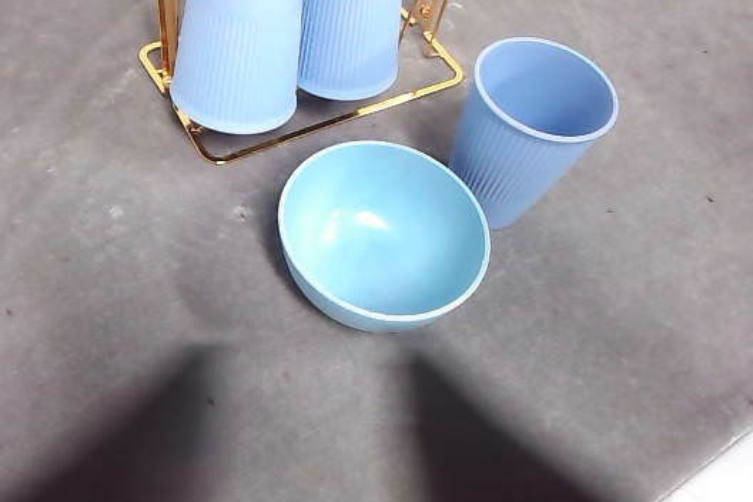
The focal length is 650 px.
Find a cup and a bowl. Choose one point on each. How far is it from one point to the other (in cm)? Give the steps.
Cup: pixel (542, 100), depth ≈ 41.3 cm
Bowl: pixel (384, 231), depth ≈ 41.1 cm
Difference in the image plane ≈ 13.1 cm
Depth difference = 41.3 - 41.1 = 0.2 cm
Total distance = √(difference in the image plane² + depth difference²) = √(13.1² + 0.2²) = 13.1 cm
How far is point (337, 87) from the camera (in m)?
0.43
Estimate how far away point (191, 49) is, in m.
0.38
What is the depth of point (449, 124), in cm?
49.9
